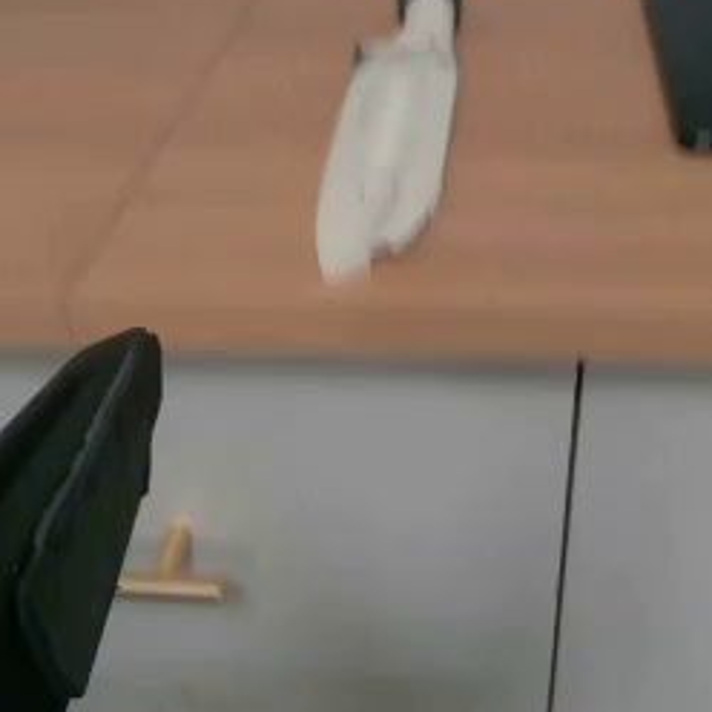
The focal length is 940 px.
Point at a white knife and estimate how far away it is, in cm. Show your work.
Pixel: (383, 173)
Opposite edges: (346, 101), (450, 124)
Span in pixels = sqrt((450 - 346)^2 + (124 - 101)^2) = 107 px
True span: about 3.6 cm
Depth = focal length * true span / span in pixels = 940 * 3.6 / 107 = 31.6 cm
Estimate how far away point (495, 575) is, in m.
0.438
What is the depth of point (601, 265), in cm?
29.1
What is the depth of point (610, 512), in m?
0.390
